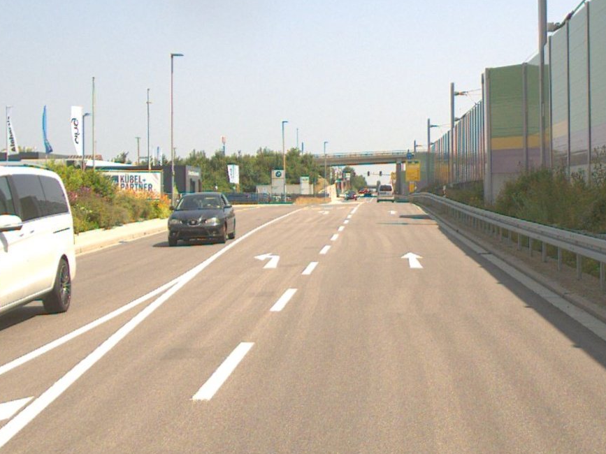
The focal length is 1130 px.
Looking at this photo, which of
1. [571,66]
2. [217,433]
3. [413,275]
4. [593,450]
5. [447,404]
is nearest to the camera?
[593,450]

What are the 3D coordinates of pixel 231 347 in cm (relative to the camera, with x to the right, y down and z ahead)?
(-70, 112, 1116)

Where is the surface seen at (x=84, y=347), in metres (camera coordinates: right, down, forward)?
(-2.20, 1.16, 11.75)

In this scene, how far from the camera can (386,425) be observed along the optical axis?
741 cm

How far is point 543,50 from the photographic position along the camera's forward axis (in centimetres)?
4337

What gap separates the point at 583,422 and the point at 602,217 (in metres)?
17.7

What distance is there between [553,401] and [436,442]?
1678mm

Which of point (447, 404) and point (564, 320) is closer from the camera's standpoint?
point (447, 404)

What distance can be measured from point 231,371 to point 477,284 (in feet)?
30.2

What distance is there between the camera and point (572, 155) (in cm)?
3616

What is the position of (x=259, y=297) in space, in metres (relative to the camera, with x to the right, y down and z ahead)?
(-0.61, 0.96, 16.34)

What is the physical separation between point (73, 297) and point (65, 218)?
3.53 feet

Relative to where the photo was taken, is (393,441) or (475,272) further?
(475,272)

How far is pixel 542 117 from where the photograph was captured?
4344 centimetres

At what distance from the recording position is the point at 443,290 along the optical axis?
17.1 meters

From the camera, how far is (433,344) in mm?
11308

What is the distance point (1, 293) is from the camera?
12.8 m

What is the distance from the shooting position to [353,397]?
8.38 meters

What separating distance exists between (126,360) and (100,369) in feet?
1.50

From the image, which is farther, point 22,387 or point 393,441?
point 22,387

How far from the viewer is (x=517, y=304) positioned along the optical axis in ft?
49.6

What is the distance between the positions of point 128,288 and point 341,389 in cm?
1103

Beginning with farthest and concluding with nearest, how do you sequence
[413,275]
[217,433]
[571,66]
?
1. [571,66]
2. [413,275]
3. [217,433]
